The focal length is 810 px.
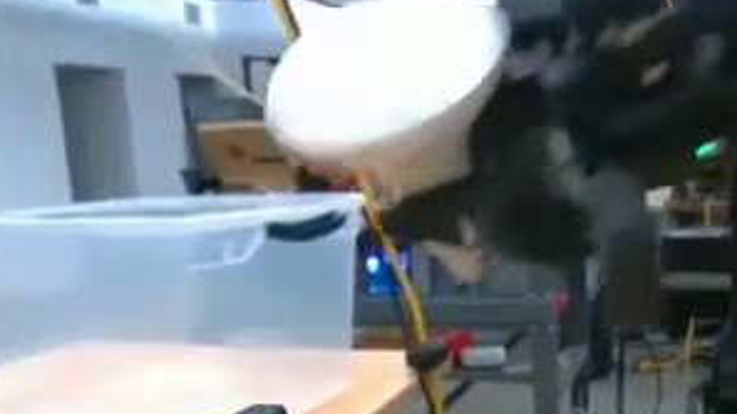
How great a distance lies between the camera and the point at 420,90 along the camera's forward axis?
11.98 inches

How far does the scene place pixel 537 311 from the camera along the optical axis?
94.33 inches

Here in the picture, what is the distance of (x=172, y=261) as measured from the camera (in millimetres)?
835

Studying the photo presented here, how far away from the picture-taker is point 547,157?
311 millimetres

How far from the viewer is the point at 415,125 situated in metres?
0.297

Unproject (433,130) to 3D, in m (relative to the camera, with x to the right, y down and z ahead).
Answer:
(0.025, -0.028, 0.301)

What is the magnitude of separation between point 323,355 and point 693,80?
0.779 metres

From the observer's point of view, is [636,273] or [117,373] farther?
[117,373]

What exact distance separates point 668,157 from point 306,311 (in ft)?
2.298

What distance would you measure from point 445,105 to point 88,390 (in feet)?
2.550

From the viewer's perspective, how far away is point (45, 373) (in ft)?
3.218

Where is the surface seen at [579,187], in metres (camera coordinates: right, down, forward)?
(0.082, -0.008, 0.307)

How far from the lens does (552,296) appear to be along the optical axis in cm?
241.3

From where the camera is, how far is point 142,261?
0.853m

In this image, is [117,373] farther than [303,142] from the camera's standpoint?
Yes

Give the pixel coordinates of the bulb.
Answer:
[383, 85]

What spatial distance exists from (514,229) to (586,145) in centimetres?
4.4

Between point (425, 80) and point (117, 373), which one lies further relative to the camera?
point (117, 373)
